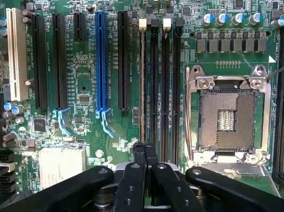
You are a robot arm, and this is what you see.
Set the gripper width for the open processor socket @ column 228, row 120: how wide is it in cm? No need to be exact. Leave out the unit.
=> 8
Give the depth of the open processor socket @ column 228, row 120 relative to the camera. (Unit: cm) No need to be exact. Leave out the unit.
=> 19
